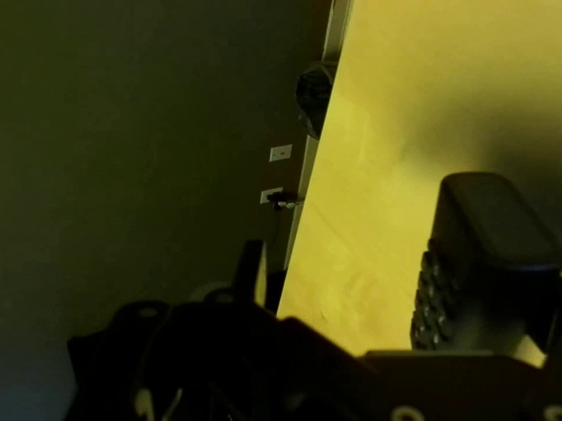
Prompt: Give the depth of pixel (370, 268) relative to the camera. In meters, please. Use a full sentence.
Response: Relative to the camera, pixel (370, 268) sits at a depth of 0.263m.

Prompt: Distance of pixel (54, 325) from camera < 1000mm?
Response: No.

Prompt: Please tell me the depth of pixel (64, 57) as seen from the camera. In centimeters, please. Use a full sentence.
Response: The estimated depth of pixel (64, 57) from the camera is 132.2cm.

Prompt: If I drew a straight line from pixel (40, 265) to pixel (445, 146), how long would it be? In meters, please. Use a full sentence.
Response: In the real scene, pixel (40, 265) and pixel (445, 146) are separated by 1.715m, point to point.

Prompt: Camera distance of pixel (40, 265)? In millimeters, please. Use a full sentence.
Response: The range from the camera to pixel (40, 265) is 1603mm.

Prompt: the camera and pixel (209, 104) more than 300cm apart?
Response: No.

